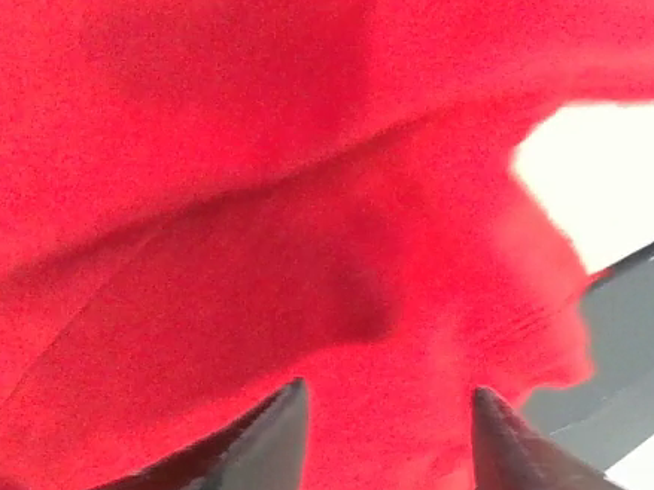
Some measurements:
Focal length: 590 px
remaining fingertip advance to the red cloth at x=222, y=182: 0.044 metres
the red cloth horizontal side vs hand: Left
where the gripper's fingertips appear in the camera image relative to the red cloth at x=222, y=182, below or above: Below
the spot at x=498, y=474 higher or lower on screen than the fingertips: Lower
